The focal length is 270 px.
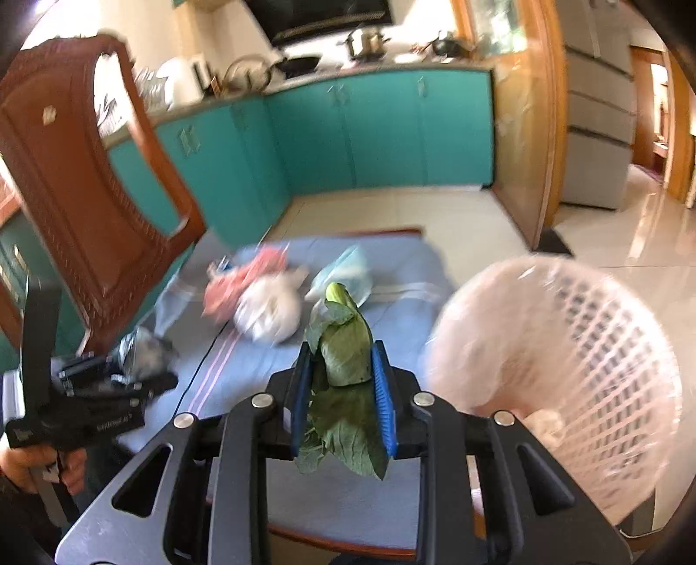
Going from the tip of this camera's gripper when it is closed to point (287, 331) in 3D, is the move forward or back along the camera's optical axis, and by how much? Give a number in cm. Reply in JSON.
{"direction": "forward", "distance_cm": 14.6}

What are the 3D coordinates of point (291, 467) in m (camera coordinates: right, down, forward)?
(-0.043, 0.152, 0.178)

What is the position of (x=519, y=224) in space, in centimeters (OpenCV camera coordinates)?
(84.4, -27.7, 107.2)

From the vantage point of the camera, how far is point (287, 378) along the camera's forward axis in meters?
0.092

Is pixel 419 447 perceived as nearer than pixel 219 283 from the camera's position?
Yes

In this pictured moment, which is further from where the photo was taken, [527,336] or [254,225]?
[254,225]

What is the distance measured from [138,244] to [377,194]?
1.414m

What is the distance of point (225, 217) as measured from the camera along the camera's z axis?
3.329 feet

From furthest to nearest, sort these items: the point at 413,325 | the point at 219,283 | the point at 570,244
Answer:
1. the point at 570,244
2. the point at 219,283
3. the point at 413,325

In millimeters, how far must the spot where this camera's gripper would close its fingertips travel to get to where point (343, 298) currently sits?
29

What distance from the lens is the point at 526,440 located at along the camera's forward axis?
0.170 ft

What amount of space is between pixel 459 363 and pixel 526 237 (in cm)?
115.1

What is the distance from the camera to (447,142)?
50.06 inches

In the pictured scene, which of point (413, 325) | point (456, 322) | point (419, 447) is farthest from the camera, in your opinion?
point (413, 325)

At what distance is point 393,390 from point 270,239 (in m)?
1.382

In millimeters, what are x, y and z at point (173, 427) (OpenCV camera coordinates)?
(-50, 43, 58)

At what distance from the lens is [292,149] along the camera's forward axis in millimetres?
1435

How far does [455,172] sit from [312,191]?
2.914 feet

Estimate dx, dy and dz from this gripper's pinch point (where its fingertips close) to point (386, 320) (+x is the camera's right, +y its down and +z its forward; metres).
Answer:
(0.043, 0.004, 0.151)

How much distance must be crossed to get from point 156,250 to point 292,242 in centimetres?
23.2

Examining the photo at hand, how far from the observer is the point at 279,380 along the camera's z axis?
9.0 centimetres

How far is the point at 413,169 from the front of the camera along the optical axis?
142.7cm

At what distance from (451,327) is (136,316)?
1.555 ft

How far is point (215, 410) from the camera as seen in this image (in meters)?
0.233

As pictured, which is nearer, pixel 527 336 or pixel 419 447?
pixel 419 447

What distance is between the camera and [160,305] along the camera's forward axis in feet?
1.245

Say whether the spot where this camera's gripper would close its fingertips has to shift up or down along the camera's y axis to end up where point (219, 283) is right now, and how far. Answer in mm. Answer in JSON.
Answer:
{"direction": "up", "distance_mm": 36}
